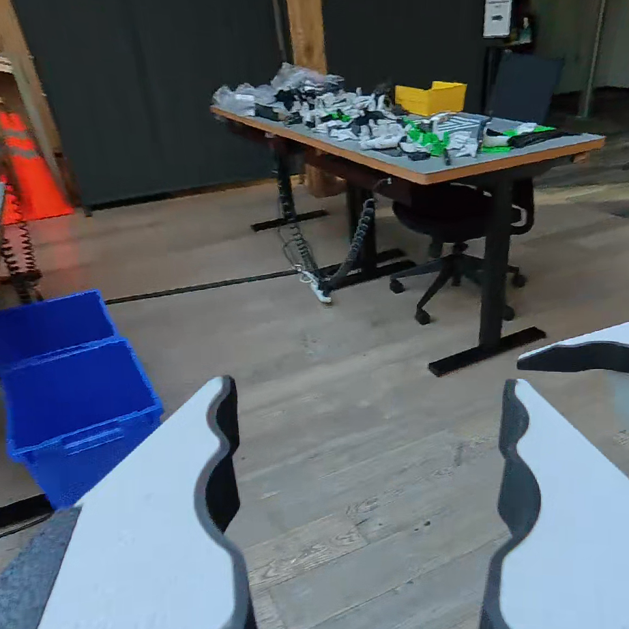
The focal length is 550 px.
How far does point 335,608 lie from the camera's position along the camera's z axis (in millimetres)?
1243

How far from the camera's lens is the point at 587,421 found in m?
1.782

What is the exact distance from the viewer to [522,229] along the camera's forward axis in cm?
250.8

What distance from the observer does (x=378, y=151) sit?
6.939ft

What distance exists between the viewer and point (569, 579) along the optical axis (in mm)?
69

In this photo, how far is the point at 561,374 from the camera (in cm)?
207.2

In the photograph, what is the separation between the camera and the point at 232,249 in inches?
151.71

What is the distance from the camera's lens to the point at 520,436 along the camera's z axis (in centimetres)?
10.6
